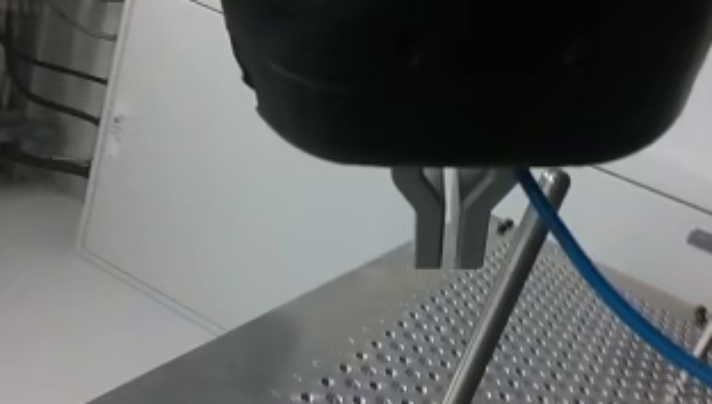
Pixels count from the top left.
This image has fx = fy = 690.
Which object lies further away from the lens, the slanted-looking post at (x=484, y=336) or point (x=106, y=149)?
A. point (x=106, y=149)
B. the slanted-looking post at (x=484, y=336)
A.
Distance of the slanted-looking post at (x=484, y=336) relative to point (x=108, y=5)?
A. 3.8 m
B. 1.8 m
B.
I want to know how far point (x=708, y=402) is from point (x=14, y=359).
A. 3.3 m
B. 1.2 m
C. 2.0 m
B.
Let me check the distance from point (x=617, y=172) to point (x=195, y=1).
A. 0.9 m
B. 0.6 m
A.
